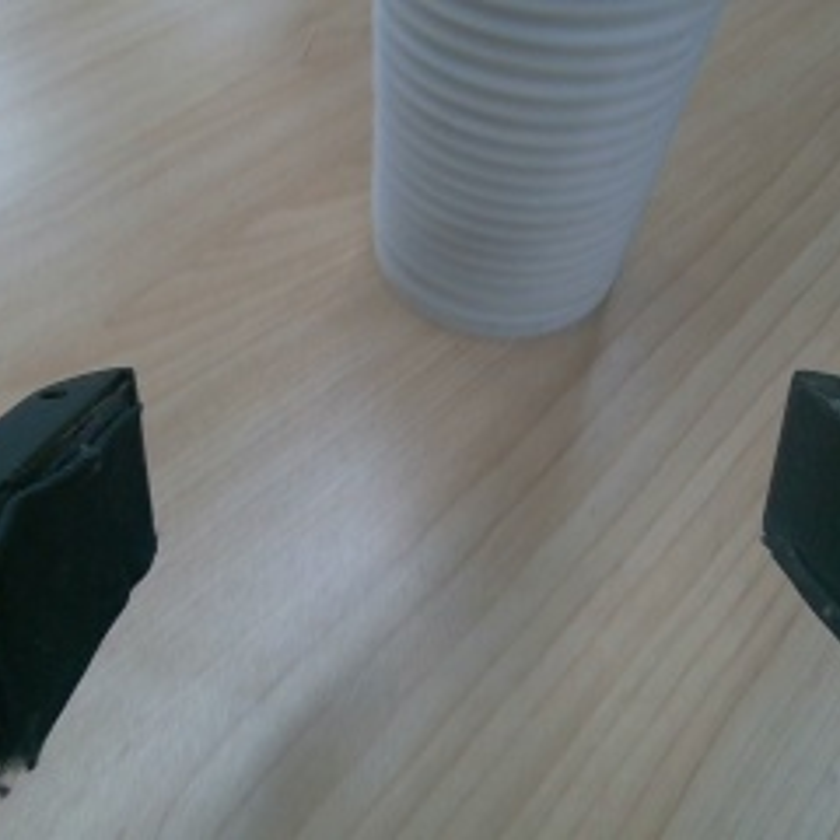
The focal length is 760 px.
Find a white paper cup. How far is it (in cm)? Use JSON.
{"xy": [533, 89], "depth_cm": 14.5}
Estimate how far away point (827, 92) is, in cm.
27.2
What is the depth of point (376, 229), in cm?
21.1
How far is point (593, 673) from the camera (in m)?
0.161
